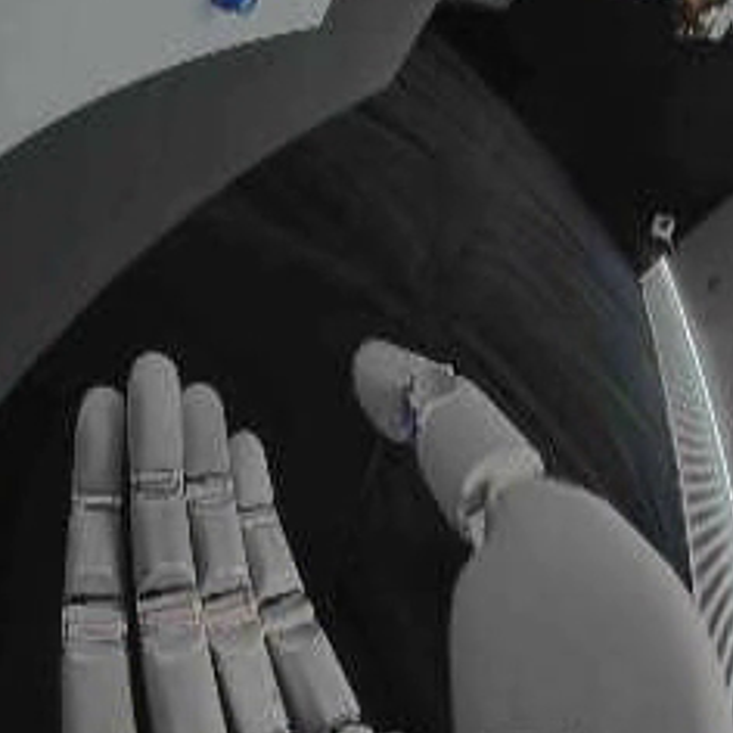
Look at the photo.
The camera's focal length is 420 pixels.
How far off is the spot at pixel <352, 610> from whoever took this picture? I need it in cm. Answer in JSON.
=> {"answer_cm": 53.8}
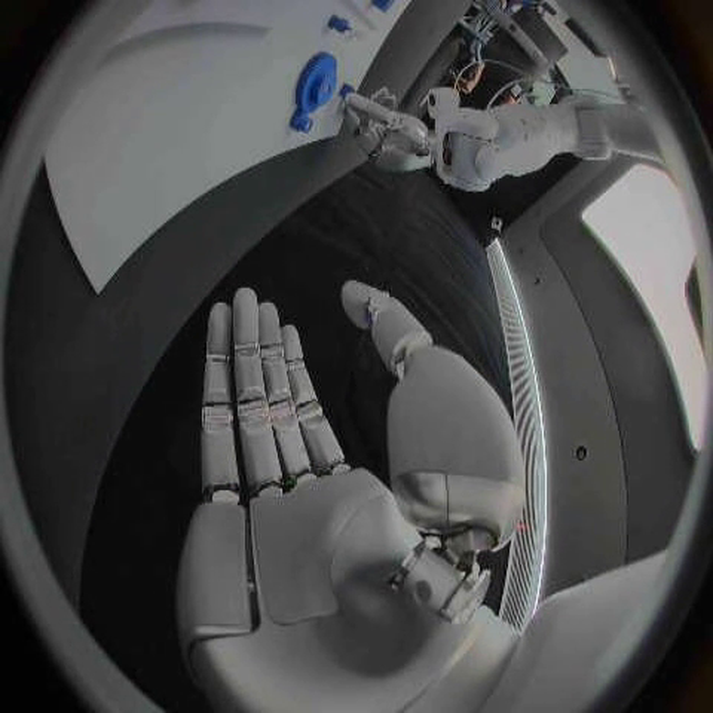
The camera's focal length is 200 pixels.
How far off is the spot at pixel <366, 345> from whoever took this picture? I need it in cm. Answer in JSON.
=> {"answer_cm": 70.1}
